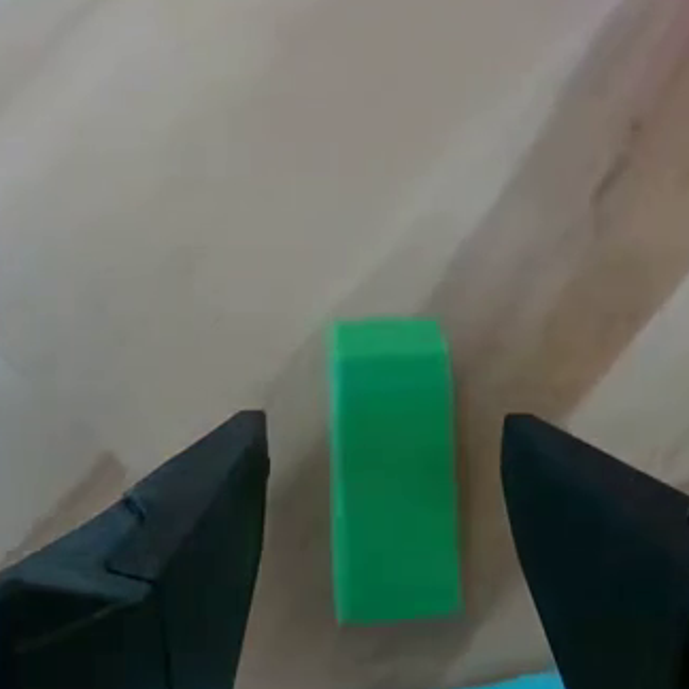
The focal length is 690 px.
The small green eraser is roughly 20 mm across.
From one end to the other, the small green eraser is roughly 50 mm.
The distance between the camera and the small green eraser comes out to 113 mm.
